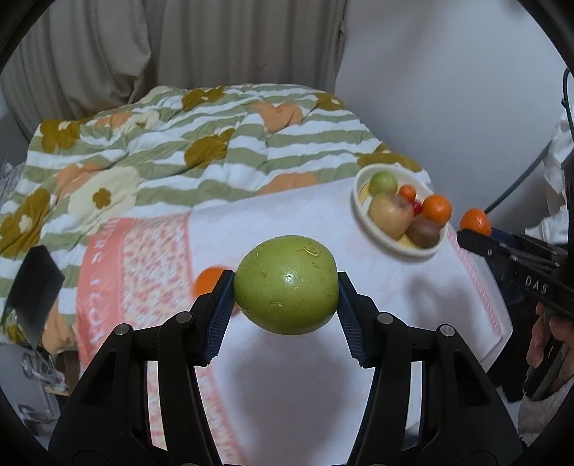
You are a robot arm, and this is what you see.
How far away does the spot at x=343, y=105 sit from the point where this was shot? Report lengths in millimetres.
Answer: 1046 millimetres
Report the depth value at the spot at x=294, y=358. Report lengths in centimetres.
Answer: 22.2 centimetres
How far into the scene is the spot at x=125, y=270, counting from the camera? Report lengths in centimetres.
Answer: 25.0 centimetres
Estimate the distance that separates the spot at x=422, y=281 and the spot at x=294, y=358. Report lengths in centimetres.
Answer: 23.2 centimetres
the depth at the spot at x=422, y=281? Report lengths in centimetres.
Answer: 29.7 centimetres
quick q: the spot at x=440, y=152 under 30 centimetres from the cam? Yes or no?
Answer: no
